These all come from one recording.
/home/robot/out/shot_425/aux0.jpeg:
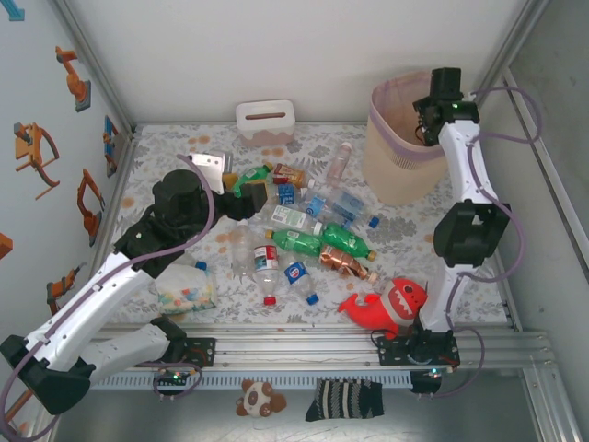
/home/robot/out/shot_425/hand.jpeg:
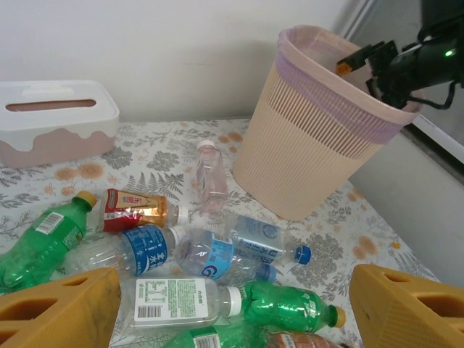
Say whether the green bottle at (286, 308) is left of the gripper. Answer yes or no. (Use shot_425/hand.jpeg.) No.
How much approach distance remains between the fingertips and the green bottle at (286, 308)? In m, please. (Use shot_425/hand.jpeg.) About 0.211m.
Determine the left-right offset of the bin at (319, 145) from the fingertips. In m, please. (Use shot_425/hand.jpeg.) Right 0.140m.
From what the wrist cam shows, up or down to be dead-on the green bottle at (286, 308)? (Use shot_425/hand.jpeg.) Down.
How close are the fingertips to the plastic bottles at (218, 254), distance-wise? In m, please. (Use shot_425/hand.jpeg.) About 0.320m.
